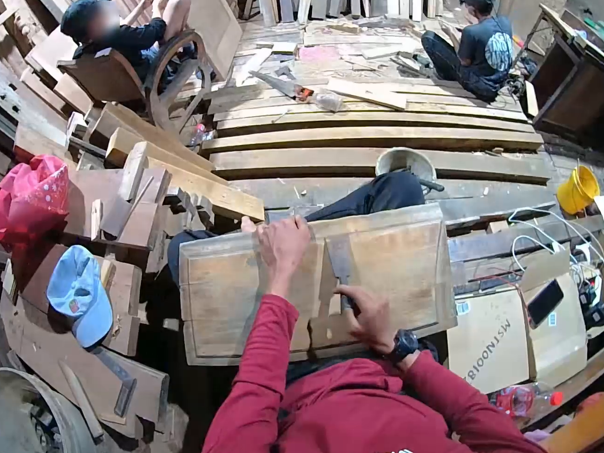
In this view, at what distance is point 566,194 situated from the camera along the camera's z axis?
4.357ft

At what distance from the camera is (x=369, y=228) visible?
0.58m

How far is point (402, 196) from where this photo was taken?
2.058 feet

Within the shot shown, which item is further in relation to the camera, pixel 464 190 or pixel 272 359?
pixel 464 190

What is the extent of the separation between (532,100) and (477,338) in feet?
7.61

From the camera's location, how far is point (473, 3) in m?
1.16

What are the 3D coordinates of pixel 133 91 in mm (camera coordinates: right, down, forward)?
(-866, -678, 1146)

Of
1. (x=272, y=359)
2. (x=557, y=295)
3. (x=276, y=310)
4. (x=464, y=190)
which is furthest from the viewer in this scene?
(x=464, y=190)

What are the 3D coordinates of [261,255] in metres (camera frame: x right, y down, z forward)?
(-0.081, 0.058, 0.563)

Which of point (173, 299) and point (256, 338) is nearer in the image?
point (256, 338)

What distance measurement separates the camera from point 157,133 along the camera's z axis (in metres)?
1.23

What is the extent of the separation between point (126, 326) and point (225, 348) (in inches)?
9.49

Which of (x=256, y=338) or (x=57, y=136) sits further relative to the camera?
(x=57, y=136)

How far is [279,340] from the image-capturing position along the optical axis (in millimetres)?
462

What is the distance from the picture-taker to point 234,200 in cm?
126.9

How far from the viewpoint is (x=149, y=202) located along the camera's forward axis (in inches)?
25.94

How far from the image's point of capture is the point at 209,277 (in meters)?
0.57

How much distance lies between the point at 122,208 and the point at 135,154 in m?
0.17

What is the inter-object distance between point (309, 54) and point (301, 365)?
2.36 m

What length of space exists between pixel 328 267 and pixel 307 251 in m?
0.05

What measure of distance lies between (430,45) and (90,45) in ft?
7.00

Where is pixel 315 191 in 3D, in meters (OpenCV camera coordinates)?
(0.073, -0.185, 1.519)

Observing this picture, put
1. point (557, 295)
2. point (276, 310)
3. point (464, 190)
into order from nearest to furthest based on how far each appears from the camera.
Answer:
1. point (276, 310)
2. point (557, 295)
3. point (464, 190)
